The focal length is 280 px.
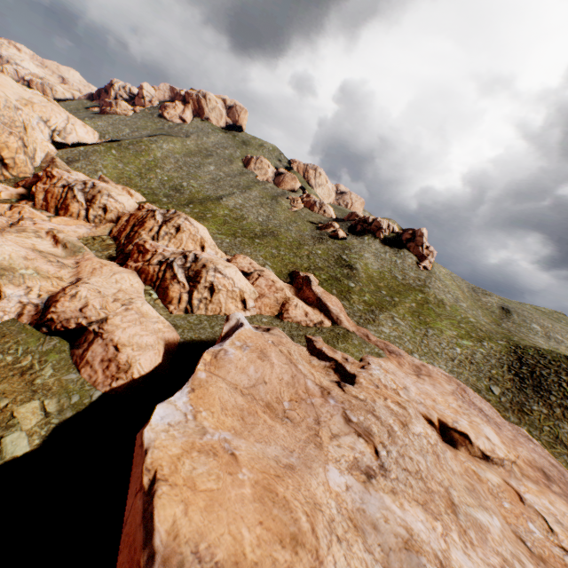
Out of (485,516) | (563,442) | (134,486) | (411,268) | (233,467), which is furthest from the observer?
(411,268)

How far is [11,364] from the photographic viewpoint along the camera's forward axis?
23.9 metres

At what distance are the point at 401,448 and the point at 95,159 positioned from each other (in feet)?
289

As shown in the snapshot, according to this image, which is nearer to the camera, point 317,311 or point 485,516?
point 485,516

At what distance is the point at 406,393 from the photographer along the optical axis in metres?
28.8

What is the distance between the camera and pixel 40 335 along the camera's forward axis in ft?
88.4

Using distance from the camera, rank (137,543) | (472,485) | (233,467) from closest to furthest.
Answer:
(137,543) → (233,467) → (472,485)

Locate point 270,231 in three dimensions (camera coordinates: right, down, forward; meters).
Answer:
(-3.46, -13.29, 71.50)

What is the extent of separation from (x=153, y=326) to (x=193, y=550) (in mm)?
24259

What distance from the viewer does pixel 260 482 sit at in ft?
42.6

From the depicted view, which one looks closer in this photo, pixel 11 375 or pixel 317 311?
pixel 11 375

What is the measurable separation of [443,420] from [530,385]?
2138cm

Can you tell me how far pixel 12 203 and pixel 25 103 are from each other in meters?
33.9

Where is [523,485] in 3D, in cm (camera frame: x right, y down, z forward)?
(1962, 1649, 2330)

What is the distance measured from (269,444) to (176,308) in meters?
24.5

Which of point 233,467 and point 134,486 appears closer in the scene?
point 134,486

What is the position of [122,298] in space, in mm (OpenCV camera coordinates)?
(-17796, 1609, 31203)

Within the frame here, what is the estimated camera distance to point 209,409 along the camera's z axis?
16969 mm

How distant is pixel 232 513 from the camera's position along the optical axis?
1108cm

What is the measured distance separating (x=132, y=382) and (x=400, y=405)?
22.5m

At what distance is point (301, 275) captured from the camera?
5238 centimetres

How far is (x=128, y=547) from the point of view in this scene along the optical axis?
31.7 ft

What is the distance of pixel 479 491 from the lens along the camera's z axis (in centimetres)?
2045
